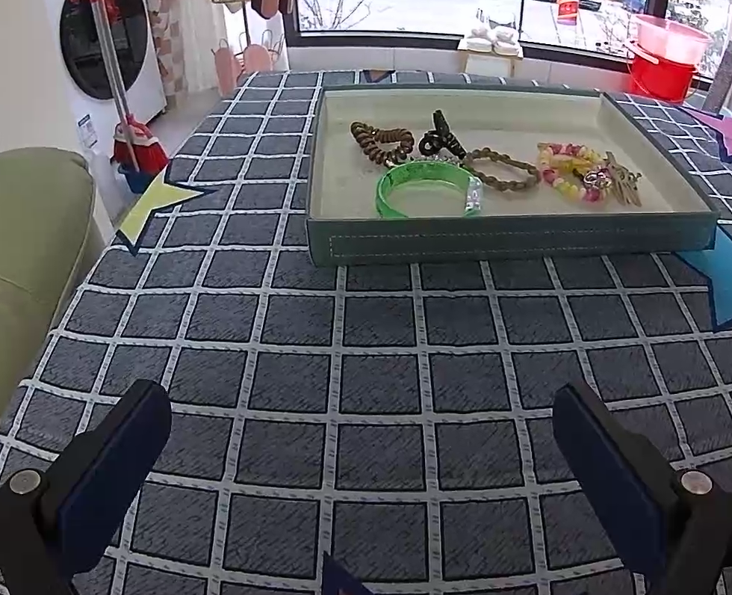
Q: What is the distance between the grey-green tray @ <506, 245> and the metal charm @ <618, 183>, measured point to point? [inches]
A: approx. 5.6 inches
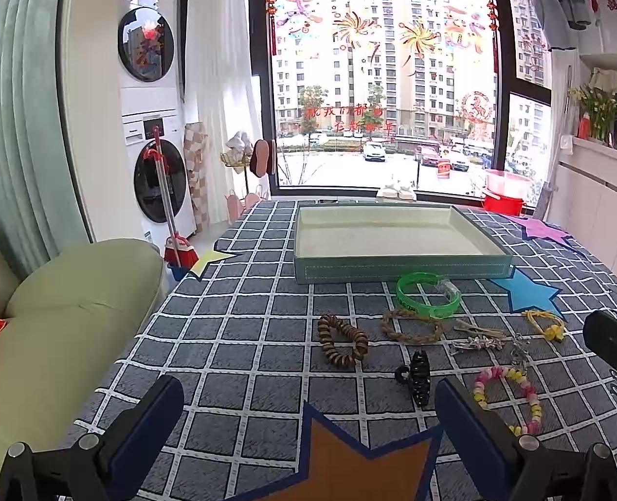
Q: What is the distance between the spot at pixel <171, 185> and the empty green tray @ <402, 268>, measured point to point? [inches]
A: approx. 66.3 inches
